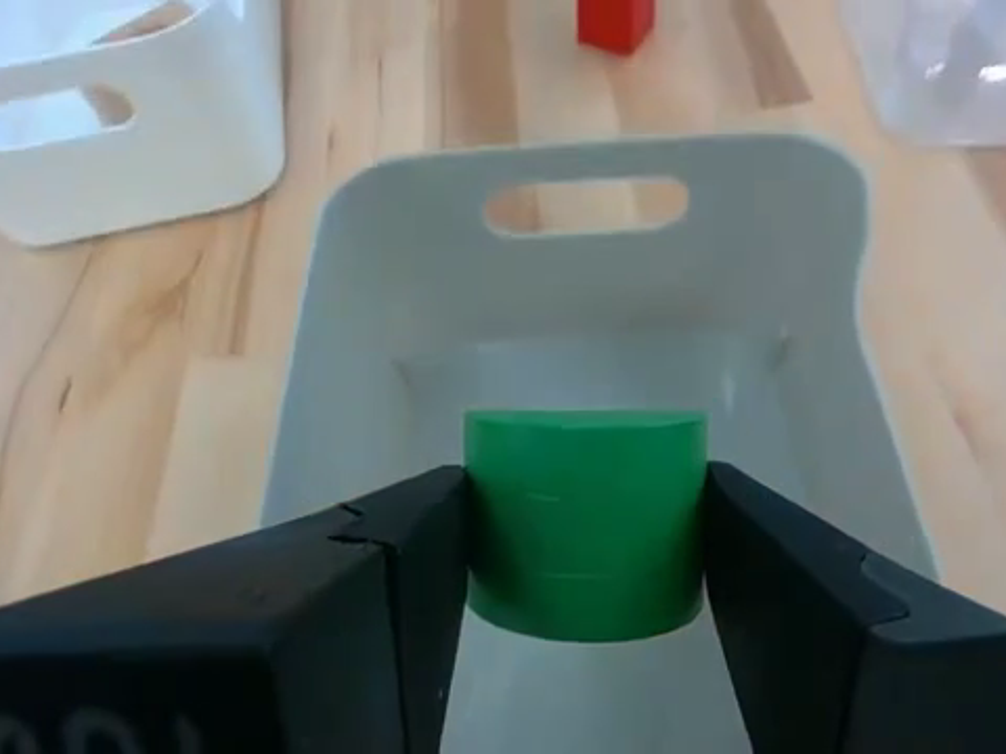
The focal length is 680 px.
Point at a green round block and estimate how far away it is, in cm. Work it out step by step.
Position in the image: (587, 474)
Edges: (474, 525), (696, 525)
Size in the image = 696 - 474 = 222 px
True size: about 3.2 cm
Depth = focal length * true size / size in the image = 680 * 3.2 / 222 = 9.8 cm
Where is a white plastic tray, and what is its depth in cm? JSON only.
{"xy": [686, 315], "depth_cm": 23.1}
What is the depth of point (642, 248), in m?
0.207
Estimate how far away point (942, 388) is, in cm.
22.5
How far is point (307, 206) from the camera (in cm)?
29.2
